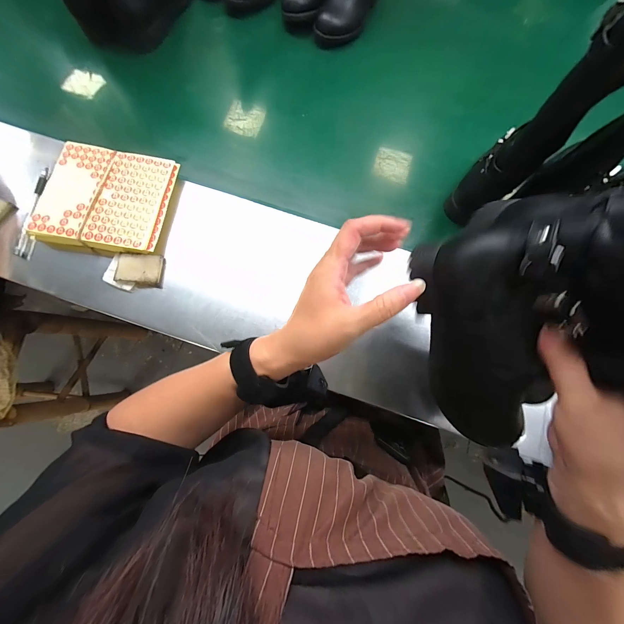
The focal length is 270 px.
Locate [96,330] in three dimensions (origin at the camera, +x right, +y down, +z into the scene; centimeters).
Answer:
(-69.6, 6.1, 87.9)

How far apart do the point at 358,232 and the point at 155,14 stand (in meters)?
0.684

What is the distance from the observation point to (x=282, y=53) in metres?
0.599

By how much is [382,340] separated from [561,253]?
0.255 meters

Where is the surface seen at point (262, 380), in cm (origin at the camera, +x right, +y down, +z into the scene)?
(-4.3, 5.9, 23.4)

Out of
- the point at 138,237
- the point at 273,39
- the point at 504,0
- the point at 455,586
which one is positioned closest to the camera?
the point at 455,586

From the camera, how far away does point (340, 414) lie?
40.3 centimetres

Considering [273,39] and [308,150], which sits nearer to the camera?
[308,150]

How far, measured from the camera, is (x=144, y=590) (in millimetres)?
124

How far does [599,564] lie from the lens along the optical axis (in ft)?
0.666

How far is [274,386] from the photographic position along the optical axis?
24.7 cm

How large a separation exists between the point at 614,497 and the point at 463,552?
112 mm

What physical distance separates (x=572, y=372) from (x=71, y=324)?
1.052 meters

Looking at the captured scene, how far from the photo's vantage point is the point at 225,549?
0.460 ft

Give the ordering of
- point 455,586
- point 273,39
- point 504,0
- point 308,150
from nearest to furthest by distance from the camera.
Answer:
point 455,586 → point 308,150 → point 273,39 → point 504,0

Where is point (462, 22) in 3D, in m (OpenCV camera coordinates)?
(0.445, -0.853, 0.803)

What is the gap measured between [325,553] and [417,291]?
17.3cm

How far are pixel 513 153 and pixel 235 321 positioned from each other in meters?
0.426

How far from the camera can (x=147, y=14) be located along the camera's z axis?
50.9cm

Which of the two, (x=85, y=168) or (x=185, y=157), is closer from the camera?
(x=85, y=168)

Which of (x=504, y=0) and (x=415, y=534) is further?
(x=504, y=0)

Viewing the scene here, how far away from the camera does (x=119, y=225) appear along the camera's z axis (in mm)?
401

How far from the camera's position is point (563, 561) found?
225 millimetres
